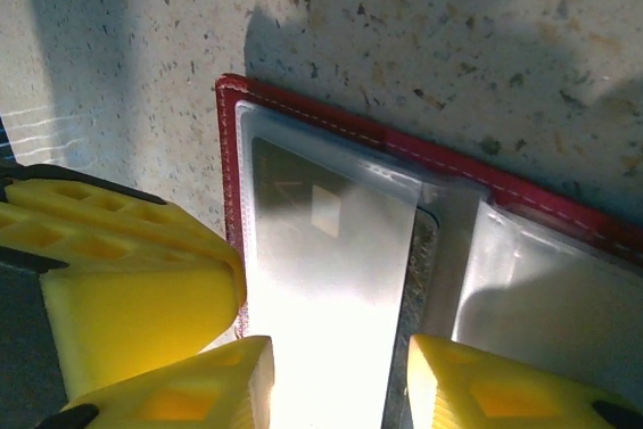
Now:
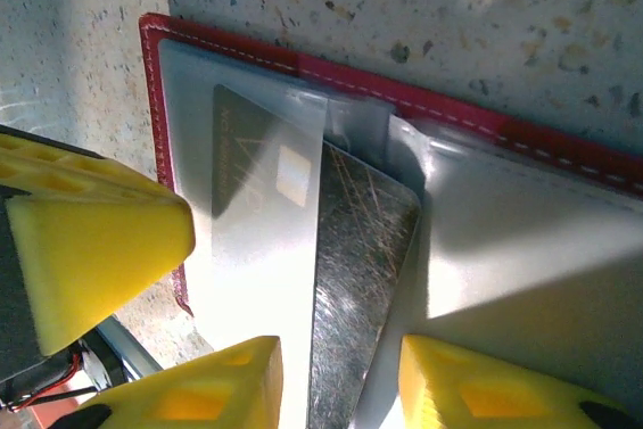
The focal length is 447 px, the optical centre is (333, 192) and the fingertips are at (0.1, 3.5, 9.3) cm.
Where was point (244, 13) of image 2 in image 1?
[325, 86]
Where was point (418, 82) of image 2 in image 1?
[512, 171]
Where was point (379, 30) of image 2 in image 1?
[470, 122]
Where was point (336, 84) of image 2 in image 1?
[424, 161]
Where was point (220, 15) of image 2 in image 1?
[299, 84]
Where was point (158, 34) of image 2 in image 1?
[236, 95]
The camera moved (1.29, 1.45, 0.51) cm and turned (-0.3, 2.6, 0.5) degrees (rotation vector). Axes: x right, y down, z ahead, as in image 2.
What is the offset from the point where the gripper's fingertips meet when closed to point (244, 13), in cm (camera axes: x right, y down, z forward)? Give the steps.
Same point in image 1: (325, 86)
Lens distortion: small
With the camera's turn undone = (325, 86) rotated by (0.3, -2.6, -0.5) degrees = (304, 83)
Shift in y = 83 - 13 = 70 px
Pixels from centre = 83 - 192 = -109 px
Depth = (focal length * move down - pixels from centre * move ahead) / shift = (447 * 1.45 - (-109) * 0.51) / 70 = (648.15 - (-55.59)) / 70 = 703.74 / 70 = 10.1 cm
Right of the camera = (x - centre x) * depth / focal length = (244 - 333) * 10.1 / 447 = -2.0 cm
Down from the camera = (y - centre y) * depth / focal length = (13 - 192) * 10.1 / 447 = -4.0 cm
From the fingertips = (right, down, depth) - fingertips = (-2.0, -4.0, 10.1) - (0.1, 3.5, 9.3) = (-2.1, -7.5, 0.8) cm
Between the fingers? no
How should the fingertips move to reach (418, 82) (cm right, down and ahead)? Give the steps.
Same point in image 1: (512, 171)
Lens distortion: small
With the camera's turn undone = (512, 171) rotated by (0.3, -2.6, -0.5) degrees = (489, 168)
Shift in y = 168 - 82 = 86 px
Pixels from centre = 168 - 192 = -24 px
Depth = (focal length * move down - pixels from centre * move ahead) / shift = (447 * 1.45 - (-24) * 0.51) / 86 = (648.15 - (-12.24)) / 86 = 660.39 / 86 = 7.7 cm
Right of the camera = (x - centre x) * depth / focal length = (418 - 333) * 7.7 / 447 = 1.5 cm
Down from the camera = (y - centre y) * depth / focal length = (82 - 192) * 7.7 / 447 = -1.9 cm
From the fingertips = (right, down, depth) - fingertips = (1.5, -1.9, 7.7) - (0.1, 3.5, 9.3) = (1.4, -5.4, -1.6) cm
Between the fingers? no
